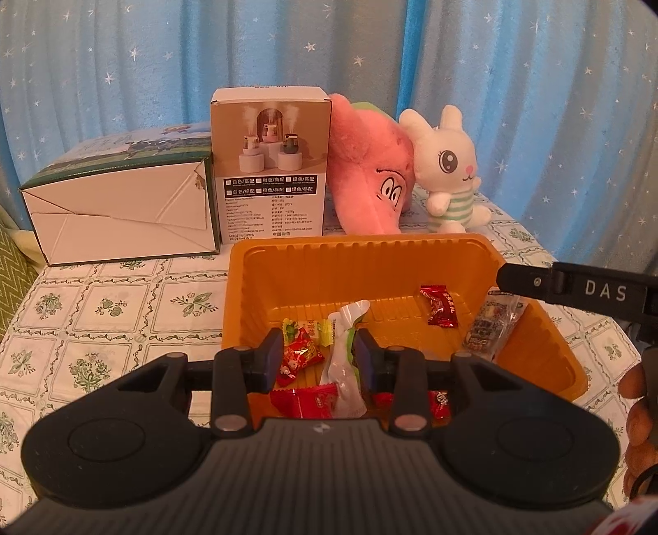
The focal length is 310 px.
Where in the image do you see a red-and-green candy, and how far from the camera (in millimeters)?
[298,350], 242 millimeters

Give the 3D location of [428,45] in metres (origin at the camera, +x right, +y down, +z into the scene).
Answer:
(0.195, -0.392, 0.434)

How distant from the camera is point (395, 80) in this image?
1.569 ft

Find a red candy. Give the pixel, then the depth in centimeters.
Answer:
[439, 307], 29.9 centimeters

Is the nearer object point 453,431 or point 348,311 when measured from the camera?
point 453,431

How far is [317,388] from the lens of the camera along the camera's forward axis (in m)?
0.21

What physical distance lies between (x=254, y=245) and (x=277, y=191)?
0.352 feet

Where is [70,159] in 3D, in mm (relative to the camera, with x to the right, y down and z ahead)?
(-355, -142, 308)

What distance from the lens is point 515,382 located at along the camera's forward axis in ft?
0.23

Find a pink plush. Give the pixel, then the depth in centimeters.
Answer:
(370, 177), 38.1 centimeters

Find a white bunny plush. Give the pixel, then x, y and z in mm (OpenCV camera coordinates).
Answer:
[448,169], at (163, -117, 358)

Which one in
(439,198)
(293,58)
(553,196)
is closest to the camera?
(439,198)

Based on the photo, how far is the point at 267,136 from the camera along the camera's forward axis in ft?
1.04

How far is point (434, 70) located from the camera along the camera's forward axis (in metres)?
0.47

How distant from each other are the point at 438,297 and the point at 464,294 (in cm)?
4.4

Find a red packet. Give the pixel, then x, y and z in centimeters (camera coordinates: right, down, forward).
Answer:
[313, 401], at (-0.6, 10.2, 20.5)

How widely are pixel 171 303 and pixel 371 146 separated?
0.30m

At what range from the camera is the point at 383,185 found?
0.39 metres

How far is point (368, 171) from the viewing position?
1.247ft

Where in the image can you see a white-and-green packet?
(346, 358)

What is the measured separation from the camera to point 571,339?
0.28m

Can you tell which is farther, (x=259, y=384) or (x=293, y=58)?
(x=293, y=58)

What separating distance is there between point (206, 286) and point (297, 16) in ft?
1.71
